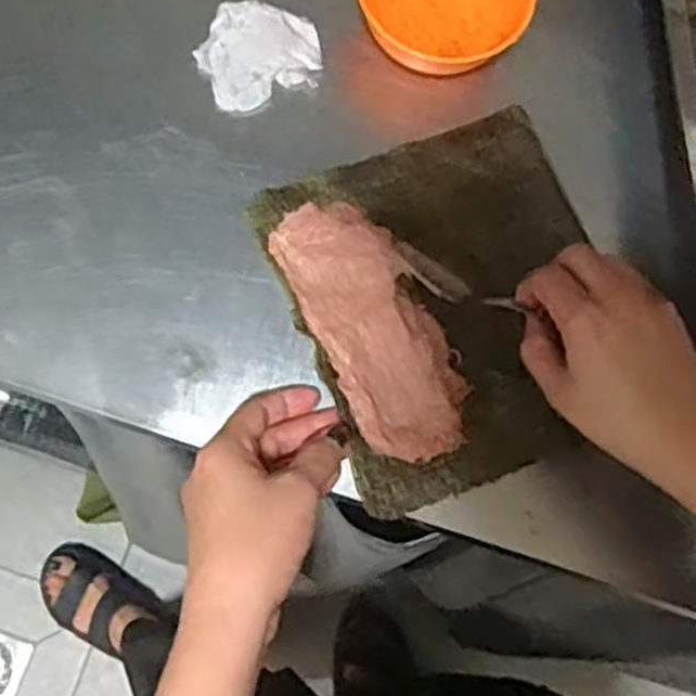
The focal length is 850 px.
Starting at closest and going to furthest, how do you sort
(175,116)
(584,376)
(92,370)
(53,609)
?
(584,376)
(92,370)
(175,116)
(53,609)

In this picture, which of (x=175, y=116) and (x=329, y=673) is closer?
(x=175, y=116)

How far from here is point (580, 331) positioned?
40.9 centimetres

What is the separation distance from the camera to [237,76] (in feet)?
1.685

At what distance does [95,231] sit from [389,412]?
19.8cm

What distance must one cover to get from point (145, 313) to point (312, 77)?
181 millimetres

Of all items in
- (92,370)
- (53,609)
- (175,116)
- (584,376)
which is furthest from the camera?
(53,609)

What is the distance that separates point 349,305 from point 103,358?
0.455ft

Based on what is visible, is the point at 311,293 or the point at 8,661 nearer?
the point at 311,293

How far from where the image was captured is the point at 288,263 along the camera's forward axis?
0.481m

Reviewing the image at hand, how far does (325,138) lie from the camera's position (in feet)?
1.688

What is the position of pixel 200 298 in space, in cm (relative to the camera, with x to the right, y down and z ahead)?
(-8.5, -2.8, 48.3)

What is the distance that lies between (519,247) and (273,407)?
0.180 m

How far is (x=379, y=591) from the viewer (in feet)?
3.856

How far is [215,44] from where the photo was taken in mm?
519

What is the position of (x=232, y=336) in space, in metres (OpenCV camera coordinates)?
(-0.066, -0.007, 0.480)

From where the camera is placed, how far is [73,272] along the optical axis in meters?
0.474

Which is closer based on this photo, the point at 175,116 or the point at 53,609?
the point at 175,116

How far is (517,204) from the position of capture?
0.514 metres

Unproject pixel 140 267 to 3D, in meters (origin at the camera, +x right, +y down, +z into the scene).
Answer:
(-0.120, -0.046, 0.482)

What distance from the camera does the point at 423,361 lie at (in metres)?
0.470

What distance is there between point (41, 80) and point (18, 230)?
0.345 feet

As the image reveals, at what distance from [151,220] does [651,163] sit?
12.31 inches
